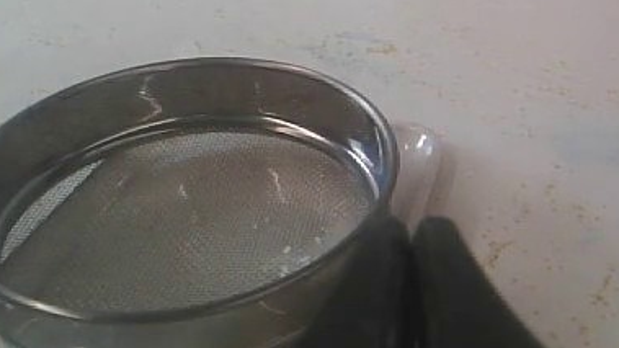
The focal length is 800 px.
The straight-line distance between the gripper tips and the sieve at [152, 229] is 33 cm.
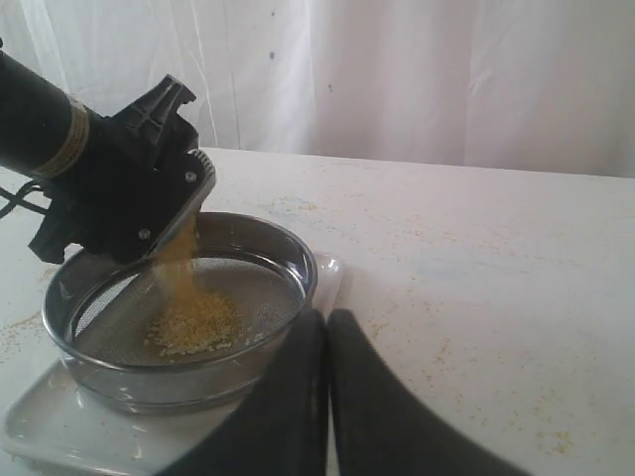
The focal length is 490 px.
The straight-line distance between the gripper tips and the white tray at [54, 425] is 29 cm.
